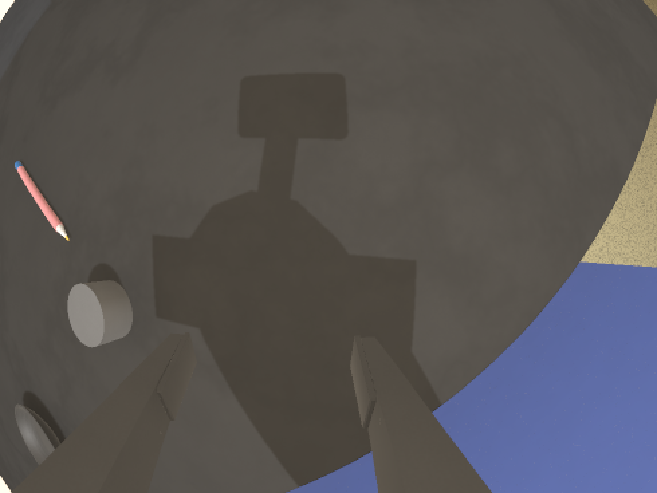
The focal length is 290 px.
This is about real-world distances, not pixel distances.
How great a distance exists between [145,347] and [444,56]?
9.13 inches

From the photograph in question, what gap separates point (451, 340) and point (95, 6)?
1.331 feet

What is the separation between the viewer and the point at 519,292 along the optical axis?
0.393 feet

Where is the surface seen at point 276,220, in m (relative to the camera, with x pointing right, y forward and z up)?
(-0.024, 0.133, 0.012)

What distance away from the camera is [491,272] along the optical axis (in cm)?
12.2

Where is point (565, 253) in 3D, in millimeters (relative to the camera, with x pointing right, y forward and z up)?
(121, 116, -4)

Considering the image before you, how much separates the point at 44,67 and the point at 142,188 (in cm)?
25.0

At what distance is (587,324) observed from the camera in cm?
42.0

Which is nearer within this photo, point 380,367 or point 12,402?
point 380,367

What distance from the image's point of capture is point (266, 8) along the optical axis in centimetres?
13.3

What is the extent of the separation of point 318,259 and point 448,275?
59 millimetres

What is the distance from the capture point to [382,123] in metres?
0.127

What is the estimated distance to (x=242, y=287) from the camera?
0.442ft

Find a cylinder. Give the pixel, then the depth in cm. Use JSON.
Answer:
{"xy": [99, 312], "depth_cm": 12.0}

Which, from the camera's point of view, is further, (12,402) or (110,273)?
(12,402)

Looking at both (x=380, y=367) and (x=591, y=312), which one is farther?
(x=591, y=312)

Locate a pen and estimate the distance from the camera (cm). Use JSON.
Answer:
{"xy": [40, 200], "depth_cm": 14.9}

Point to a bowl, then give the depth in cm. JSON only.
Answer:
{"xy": [35, 433], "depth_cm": 16.2}

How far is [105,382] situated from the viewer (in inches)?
5.81

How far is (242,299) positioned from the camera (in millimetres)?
135
